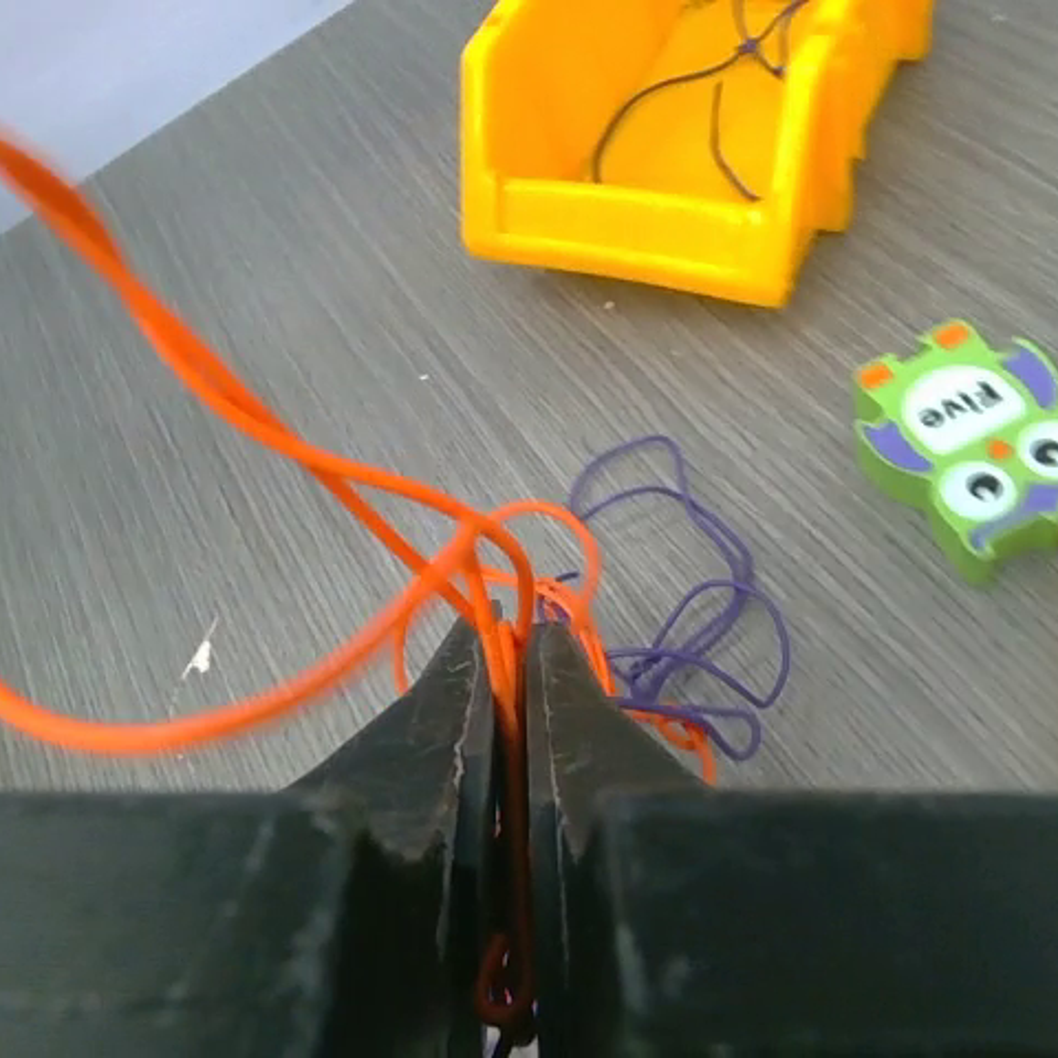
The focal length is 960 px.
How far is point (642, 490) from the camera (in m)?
0.301
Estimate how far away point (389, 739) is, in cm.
9.4
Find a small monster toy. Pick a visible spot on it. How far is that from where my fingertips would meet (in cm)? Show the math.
Where the fingertips would meet: pixel (512, 640), depth ≈ 14.9 cm
Small monster toy: pixel (977, 450), depth ≈ 25.4 cm
Forward = object depth − fingertip depth = 25.4 − 14.9 = 10.5 cm
Right of the fingertips ≈ 12.2 cm
Down from the fingertips ≈ -3.9 cm
Straight-line distance = √(forward² + right² + down²) = √(10.5² + 12.2² + (-3.9)²) = 16.6 cm
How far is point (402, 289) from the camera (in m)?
0.384
